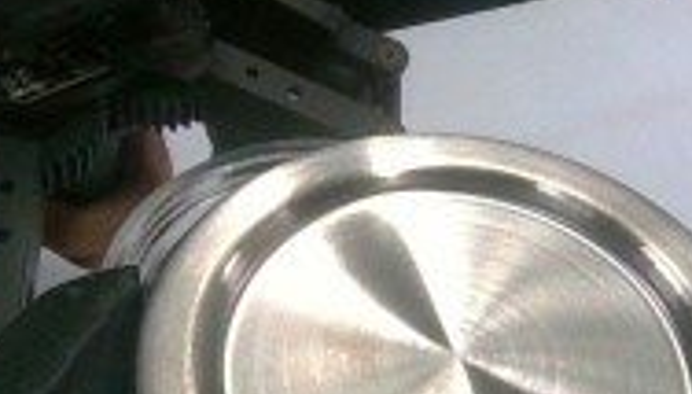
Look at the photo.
Measured from the camera, the point at x=612, y=219 is 92 millimeters away.
Judging by eye, the point at x=31, y=5 is 138 millimeters from the camera.
A straight line from the point at x=101, y=123 to the point at x=42, y=377 would be 111 millimeters long.
A straight line from the point at x=535, y=333 to the point at x=31, y=5 would be 102 millimeters long.
